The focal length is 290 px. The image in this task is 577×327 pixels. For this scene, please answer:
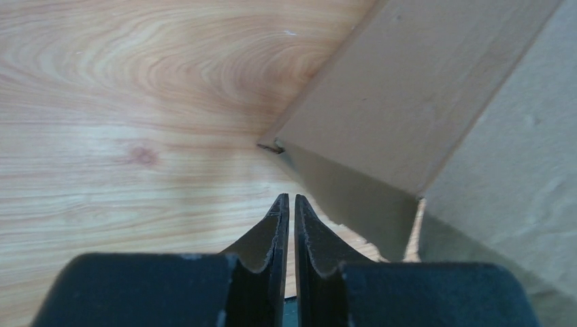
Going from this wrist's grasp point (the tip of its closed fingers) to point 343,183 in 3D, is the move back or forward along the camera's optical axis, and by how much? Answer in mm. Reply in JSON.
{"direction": "back", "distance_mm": 22}

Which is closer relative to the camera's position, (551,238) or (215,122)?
(551,238)

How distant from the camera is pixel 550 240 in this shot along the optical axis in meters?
0.077

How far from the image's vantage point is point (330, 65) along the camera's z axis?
200 millimetres

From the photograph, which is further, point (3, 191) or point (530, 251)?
point (3, 191)

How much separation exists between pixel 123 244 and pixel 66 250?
0.029m

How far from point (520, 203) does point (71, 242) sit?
0.214 metres

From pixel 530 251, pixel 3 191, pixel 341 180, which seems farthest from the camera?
pixel 3 191

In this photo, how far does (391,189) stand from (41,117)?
0.594 ft

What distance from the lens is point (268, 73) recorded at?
20.1cm

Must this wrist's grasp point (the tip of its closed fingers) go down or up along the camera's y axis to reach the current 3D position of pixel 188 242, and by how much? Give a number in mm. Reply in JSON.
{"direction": "down", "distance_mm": 33}

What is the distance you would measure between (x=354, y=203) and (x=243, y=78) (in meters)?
0.117

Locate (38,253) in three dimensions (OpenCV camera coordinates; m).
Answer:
(-0.144, 0.049, 0.164)

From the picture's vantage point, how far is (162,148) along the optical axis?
18.2 centimetres

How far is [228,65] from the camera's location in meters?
0.190

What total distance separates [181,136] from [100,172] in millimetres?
50

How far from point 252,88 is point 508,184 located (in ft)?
0.513

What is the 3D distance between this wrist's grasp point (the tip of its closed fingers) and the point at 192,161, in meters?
0.078

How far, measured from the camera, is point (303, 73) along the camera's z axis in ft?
0.692

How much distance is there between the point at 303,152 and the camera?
0.484 ft

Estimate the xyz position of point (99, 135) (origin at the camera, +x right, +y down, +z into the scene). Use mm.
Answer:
(-112, -18, 167)

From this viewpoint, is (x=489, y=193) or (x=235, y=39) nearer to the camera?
(x=489, y=193)

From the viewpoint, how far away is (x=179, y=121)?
18.3 centimetres

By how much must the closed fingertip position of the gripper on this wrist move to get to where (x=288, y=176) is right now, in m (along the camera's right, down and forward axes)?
(-0.003, -0.010, 0.068)

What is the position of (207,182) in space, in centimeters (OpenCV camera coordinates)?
(-5.7, 1.1, 19.5)

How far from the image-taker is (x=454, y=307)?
0.030 metres

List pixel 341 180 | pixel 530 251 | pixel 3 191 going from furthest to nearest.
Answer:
pixel 3 191
pixel 341 180
pixel 530 251
